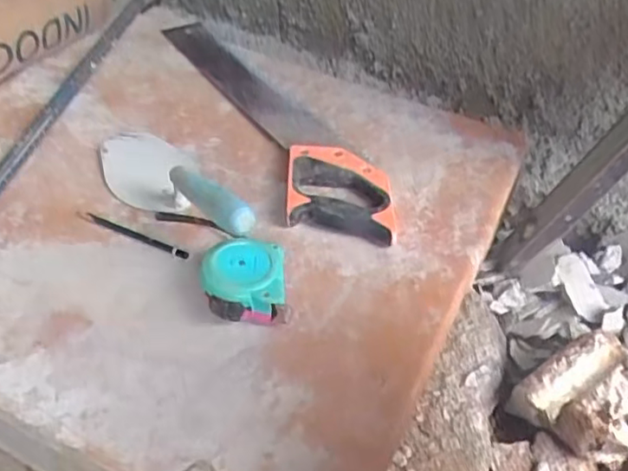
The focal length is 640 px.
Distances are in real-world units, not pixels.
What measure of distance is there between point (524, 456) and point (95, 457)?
42.9 cm

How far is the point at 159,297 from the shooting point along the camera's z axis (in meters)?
0.588

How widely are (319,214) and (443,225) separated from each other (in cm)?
13.4

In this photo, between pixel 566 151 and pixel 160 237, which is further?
pixel 566 151

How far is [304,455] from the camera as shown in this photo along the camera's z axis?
47.5 centimetres

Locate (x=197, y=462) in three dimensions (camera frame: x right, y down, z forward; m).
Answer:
(-0.086, 0.168, 0.471)

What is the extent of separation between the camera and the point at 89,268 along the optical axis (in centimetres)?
60.1

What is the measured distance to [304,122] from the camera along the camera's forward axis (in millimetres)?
784

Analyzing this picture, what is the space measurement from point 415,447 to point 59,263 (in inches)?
15.28

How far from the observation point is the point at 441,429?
0.648m

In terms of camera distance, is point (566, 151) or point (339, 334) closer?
point (339, 334)

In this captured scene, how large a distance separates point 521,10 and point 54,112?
588mm

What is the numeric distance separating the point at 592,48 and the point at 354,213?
397 millimetres

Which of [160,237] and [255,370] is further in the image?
[160,237]

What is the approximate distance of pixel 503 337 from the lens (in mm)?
766

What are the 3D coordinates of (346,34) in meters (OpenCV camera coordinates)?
(0.051, -0.318, 1.007)

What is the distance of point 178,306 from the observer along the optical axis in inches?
22.93

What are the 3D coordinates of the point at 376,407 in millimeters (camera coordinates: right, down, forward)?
(50, 138, 514)

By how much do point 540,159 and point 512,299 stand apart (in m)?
0.216

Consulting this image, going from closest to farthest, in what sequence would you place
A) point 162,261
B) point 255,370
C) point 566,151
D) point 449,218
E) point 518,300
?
1. point 255,370
2. point 162,261
3. point 449,218
4. point 518,300
5. point 566,151

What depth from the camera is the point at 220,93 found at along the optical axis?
0.806 m

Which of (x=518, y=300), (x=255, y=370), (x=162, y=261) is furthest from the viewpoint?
(x=518, y=300)

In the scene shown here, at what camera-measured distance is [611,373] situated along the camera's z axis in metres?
0.667
